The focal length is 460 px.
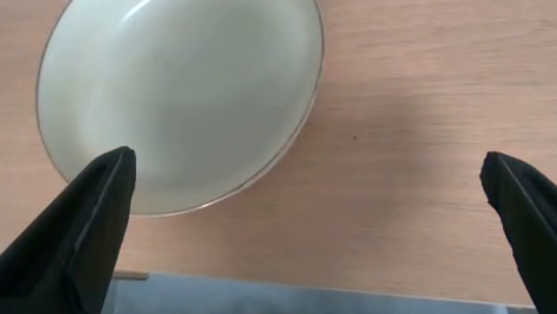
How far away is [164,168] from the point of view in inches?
9.46

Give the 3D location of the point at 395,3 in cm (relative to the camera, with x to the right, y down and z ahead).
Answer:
(6.1, -8.0, 23.8)

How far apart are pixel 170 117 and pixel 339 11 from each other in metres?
0.107

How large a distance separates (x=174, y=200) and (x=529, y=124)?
169 millimetres

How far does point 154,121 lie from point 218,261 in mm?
87

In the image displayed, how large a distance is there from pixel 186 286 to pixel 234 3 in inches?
33.24

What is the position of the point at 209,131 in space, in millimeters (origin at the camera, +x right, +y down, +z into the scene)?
(-37, -13, 241)

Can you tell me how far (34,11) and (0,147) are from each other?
95 millimetres

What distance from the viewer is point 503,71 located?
213mm

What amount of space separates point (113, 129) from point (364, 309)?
2.482 feet

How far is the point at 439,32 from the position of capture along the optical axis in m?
0.227

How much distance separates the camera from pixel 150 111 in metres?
0.254

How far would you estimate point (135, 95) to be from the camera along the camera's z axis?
10.18 inches

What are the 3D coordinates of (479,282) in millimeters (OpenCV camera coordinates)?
(84, 53, 188)

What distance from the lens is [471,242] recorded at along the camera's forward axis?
0.634 ft

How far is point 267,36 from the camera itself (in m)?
0.249

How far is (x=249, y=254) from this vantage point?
0.215 m

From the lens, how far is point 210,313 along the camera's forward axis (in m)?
0.968
